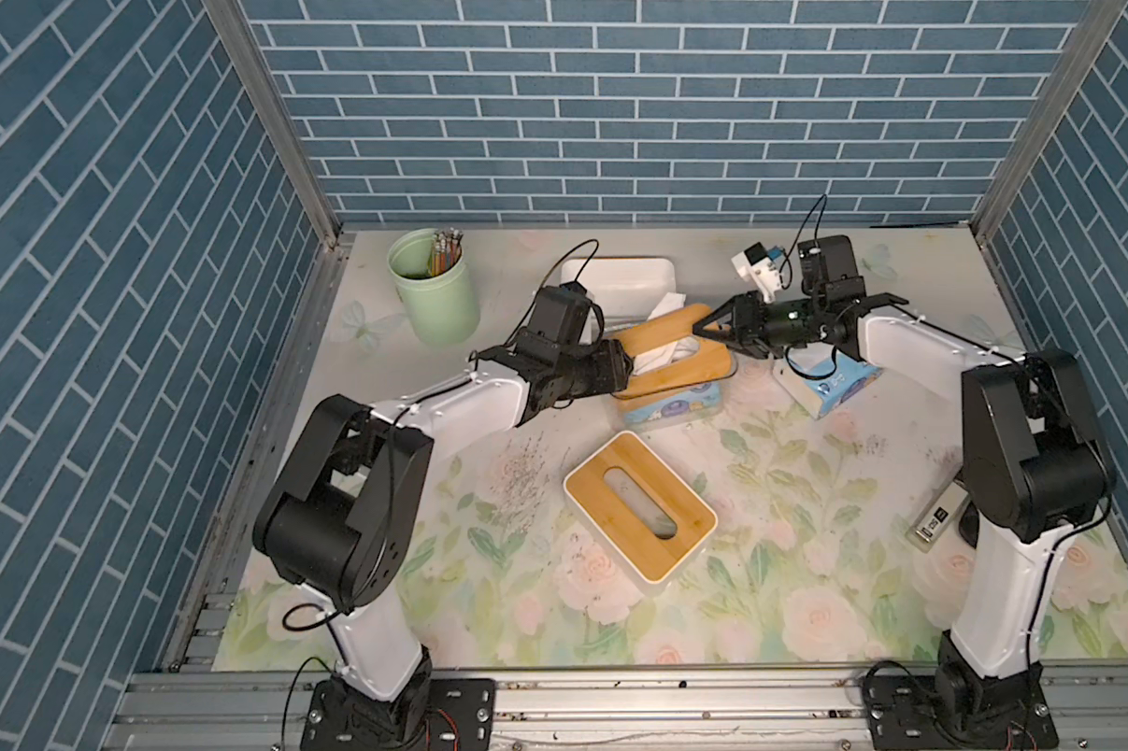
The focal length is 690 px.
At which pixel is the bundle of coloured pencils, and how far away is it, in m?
(446, 245), 0.958 m
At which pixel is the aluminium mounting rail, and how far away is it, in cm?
(159, 722), 76.0 cm
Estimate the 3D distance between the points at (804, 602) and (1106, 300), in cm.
59.3
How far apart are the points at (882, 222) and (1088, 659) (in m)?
0.73
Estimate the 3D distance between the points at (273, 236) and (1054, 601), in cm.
120.8
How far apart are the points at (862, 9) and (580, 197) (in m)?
0.54
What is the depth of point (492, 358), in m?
0.70
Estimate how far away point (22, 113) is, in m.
0.64
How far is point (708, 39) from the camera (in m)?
0.99
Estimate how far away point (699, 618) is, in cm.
82.4
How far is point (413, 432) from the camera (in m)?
0.51
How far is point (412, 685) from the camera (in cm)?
65.5
